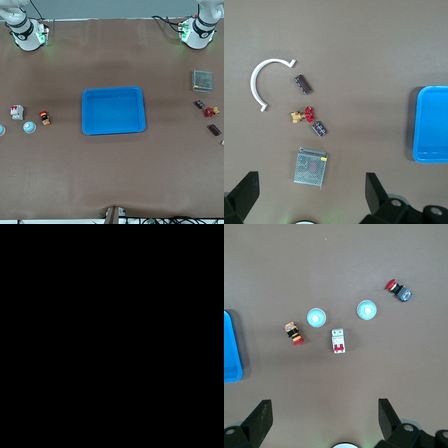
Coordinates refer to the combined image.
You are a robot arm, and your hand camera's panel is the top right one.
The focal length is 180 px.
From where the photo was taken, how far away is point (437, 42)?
23.74 inches

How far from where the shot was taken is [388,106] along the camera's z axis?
630 millimetres

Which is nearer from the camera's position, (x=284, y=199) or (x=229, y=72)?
(x=229, y=72)

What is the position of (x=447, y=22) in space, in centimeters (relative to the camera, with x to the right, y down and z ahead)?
(34.9, -28.3, 59.4)

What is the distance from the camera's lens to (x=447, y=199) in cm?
71.2

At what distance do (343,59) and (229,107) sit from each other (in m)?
0.417

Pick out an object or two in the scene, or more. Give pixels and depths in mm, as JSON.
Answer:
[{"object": "clip", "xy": [253, 83], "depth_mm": 566}]

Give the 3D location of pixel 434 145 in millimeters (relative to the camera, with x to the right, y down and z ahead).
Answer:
(348, 119, 664)

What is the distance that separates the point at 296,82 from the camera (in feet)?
1.879

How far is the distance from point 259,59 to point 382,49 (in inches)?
15.75

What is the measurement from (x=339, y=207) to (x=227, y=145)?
474 mm

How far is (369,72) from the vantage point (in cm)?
60.5

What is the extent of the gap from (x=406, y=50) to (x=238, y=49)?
1.780 feet

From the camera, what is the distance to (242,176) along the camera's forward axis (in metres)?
0.640

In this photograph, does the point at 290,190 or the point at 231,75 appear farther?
the point at 290,190

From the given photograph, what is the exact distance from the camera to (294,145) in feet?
2.074

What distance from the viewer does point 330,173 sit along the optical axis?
66.0 cm

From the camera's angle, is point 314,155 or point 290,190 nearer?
point 314,155
